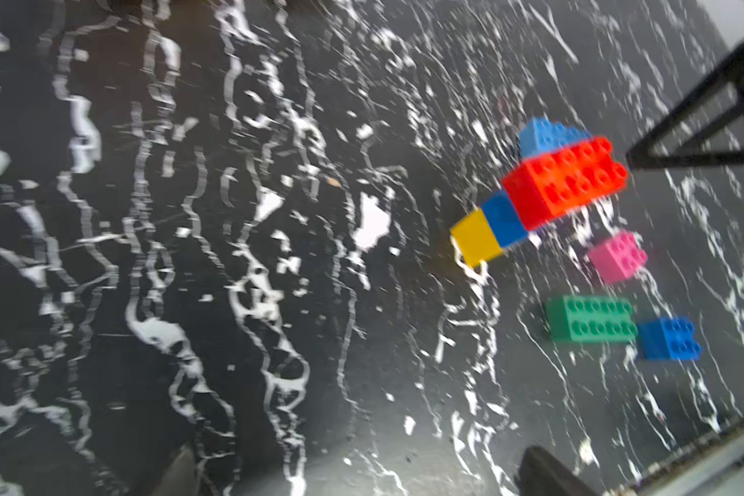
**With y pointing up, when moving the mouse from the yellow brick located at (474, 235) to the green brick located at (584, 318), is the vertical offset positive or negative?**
Negative.

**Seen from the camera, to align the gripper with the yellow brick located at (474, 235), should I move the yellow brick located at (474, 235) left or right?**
Left.

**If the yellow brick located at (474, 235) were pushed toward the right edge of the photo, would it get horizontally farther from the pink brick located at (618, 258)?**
No.

